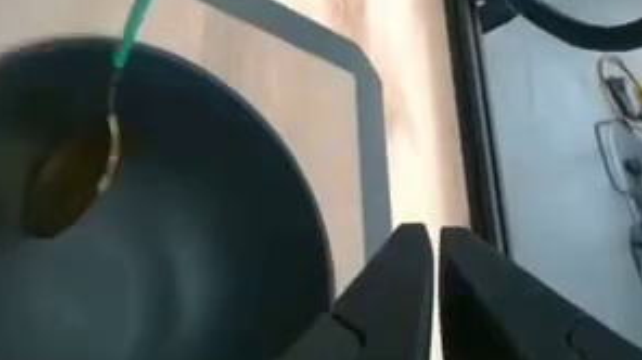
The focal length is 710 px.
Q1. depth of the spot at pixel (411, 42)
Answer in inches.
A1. 19.9 inches

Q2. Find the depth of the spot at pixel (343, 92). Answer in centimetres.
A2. 43.1 centimetres

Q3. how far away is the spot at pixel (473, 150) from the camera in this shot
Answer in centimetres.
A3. 50.3 centimetres

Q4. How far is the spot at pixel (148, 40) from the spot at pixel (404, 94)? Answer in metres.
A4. 0.196 metres

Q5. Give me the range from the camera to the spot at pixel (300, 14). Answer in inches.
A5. 16.8 inches

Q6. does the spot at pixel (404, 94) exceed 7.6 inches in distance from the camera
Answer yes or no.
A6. yes

